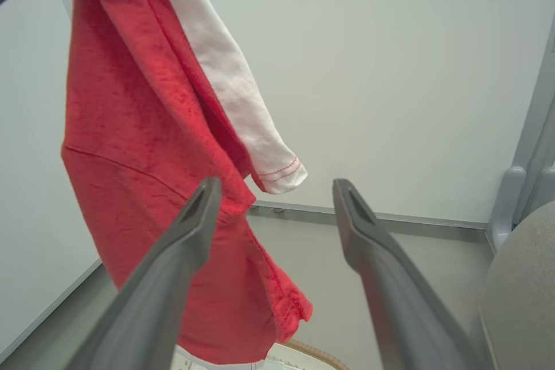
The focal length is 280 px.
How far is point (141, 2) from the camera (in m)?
0.124
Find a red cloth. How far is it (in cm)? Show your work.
Position in the image: (152, 141)
Edges: (78, 200), (235, 133)
Size in pixels = sqrt((235 - 78)^2 + (200 - 133)^2) = 171 px
Physical size: about 9.9 cm
Distance from the camera = focal length * physical size / size in pixels = 280 * 9.9 / 171 = 16.2 cm
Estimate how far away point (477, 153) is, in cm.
60.9
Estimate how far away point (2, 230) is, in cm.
52.9
